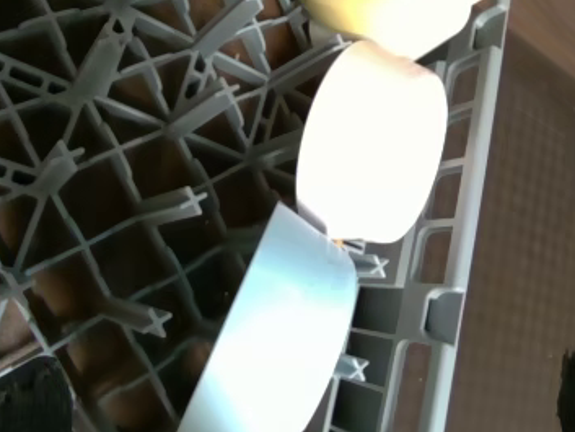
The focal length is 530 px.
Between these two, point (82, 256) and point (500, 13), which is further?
point (500, 13)

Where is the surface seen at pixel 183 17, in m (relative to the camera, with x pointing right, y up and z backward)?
(-0.064, 0.123, -0.325)

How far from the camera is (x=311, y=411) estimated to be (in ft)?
0.727

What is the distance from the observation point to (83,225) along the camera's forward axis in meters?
0.295

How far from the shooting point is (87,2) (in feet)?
0.989

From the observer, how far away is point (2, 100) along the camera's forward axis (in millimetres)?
276

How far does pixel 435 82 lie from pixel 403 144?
0.044 meters

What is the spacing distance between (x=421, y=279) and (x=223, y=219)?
128 millimetres

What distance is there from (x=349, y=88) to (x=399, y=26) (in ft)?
0.174

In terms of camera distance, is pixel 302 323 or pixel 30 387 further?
pixel 302 323

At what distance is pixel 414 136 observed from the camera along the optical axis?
278 millimetres

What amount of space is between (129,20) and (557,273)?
0.434m

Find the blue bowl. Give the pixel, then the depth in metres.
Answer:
(272, 331), 0.205 metres

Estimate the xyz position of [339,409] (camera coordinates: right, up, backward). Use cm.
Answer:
(3.4, -12.4, -34.3)

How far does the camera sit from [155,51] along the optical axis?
31.8 cm

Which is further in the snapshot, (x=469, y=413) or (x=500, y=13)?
(x=469, y=413)

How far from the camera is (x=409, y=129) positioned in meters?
0.273

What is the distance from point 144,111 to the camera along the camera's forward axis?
311 millimetres
